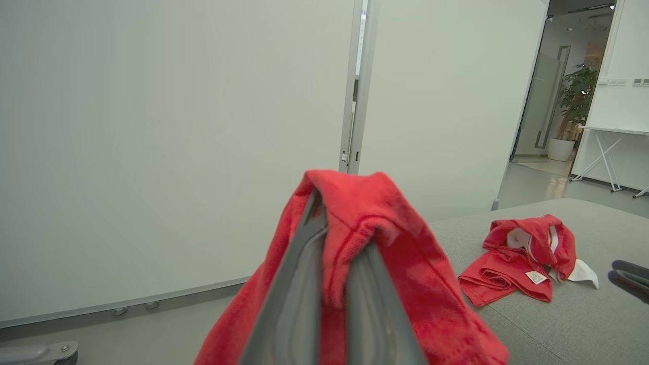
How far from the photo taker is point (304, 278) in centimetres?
6.6

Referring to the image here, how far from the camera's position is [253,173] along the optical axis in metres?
0.73

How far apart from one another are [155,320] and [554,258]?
100.1cm

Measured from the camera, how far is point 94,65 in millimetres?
508

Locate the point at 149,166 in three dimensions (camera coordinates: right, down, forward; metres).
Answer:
(-0.439, -0.020, 0.610)

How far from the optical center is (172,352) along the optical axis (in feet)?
2.03

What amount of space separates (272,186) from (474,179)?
99.7 centimetres

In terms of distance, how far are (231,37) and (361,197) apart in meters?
0.68

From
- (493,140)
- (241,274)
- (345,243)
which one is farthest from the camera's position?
(493,140)

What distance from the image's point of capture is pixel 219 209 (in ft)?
2.35

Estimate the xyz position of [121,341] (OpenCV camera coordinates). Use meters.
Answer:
(-0.546, 0.448, 0.628)

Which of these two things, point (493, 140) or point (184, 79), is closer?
point (184, 79)

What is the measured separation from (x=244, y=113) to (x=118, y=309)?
0.70 m

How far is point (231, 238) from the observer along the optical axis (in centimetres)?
75.5

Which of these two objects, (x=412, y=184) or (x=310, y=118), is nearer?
(x=310, y=118)

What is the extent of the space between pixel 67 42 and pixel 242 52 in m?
0.36

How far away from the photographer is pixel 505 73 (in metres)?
1.10

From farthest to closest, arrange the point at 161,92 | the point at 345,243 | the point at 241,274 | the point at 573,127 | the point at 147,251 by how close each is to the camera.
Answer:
the point at 573,127
the point at 241,274
the point at 147,251
the point at 161,92
the point at 345,243

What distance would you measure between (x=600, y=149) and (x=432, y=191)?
11.193ft

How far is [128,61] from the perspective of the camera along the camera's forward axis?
1.747 ft

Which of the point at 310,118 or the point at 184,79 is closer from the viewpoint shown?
the point at 184,79

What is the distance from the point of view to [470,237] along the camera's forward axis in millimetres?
613

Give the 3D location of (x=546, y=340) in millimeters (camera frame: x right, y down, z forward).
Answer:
(344, 260, 365)
